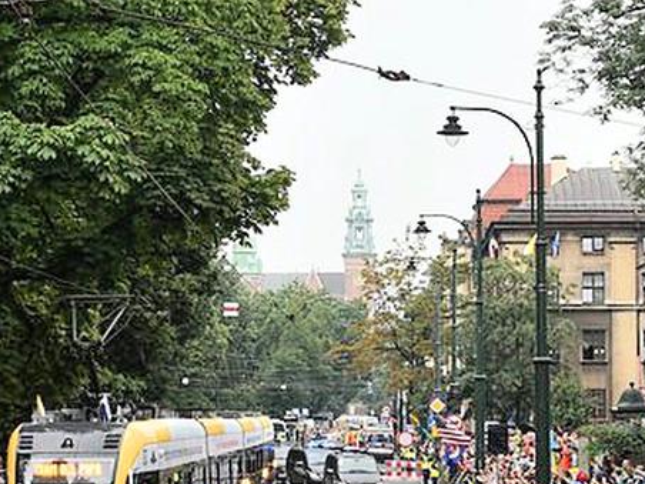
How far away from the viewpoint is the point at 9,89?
80.8ft

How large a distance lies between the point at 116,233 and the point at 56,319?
4899 mm

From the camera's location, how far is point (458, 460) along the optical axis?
59.7 m

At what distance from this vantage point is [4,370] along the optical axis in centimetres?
2720

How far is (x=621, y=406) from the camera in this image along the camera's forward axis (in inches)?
1634

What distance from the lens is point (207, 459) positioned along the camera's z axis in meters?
30.2

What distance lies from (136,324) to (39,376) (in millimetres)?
12322

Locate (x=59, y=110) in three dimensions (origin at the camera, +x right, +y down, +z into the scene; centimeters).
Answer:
(-386, -191, 2512)

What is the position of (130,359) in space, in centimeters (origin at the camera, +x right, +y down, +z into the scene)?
(-526, 321, 4658)

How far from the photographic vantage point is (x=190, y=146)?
25999 mm

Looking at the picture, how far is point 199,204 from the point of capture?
27502 mm

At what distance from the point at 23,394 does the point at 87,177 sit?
23.0 ft

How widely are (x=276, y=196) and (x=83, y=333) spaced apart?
14.6 feet

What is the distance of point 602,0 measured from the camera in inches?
1314

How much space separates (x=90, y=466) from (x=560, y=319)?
173 ft

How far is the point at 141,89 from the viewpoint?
25409mm

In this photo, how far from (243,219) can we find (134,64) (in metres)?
5.34

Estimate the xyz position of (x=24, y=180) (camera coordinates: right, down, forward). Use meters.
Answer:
(-4.00, -0.82, 23.03)
